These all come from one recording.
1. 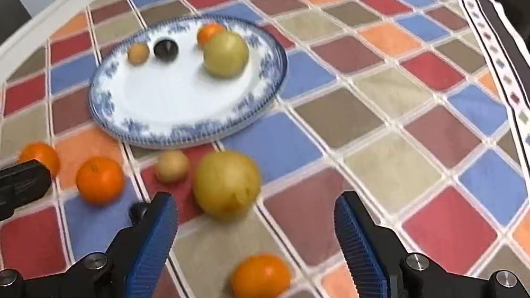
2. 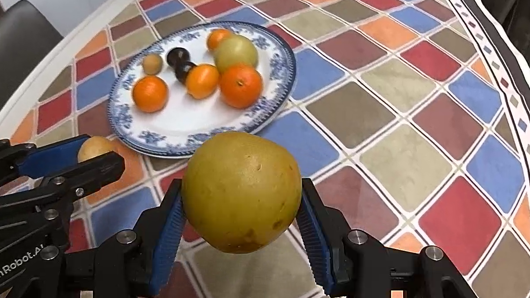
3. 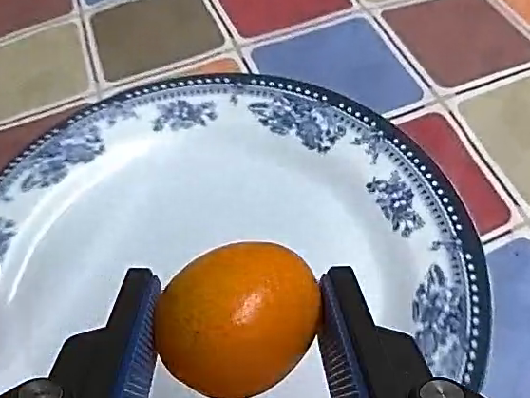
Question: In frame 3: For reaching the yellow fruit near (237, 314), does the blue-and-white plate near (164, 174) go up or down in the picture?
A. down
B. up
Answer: A. down

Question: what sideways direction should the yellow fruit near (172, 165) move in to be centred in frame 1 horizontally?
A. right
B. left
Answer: A. right

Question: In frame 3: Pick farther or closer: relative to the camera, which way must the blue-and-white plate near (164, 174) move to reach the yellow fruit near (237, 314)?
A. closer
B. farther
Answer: A. closer

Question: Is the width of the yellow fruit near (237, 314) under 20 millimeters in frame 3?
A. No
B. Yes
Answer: A. No

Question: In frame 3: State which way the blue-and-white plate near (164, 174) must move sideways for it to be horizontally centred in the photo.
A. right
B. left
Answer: A. right

